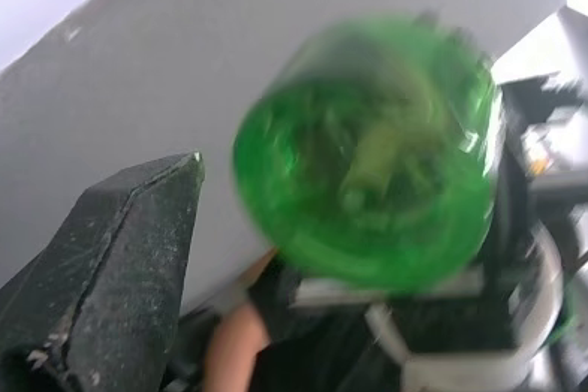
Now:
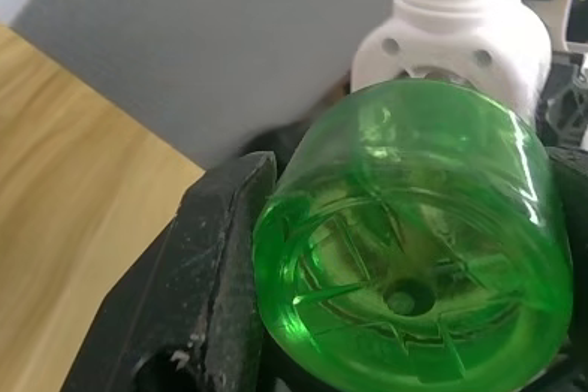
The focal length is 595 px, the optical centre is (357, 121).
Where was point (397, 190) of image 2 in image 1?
moved
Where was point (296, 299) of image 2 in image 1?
moved
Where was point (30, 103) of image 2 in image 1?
out of view
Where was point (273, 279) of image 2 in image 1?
moved
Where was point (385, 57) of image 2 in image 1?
moved
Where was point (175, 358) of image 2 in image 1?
on the gripper
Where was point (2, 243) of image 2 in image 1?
out of view
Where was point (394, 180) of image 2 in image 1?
moved
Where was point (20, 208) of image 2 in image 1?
out of view
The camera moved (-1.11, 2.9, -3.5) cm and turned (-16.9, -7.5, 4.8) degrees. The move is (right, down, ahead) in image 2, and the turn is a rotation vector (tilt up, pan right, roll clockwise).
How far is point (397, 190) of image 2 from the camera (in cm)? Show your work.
Match in image 1: it moved, so can't triangulate
Depth ≈ 7.6 cm
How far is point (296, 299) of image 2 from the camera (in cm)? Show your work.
Match in image 1: it moved, so can't triangulate
Depth ≈ 8.4 cm
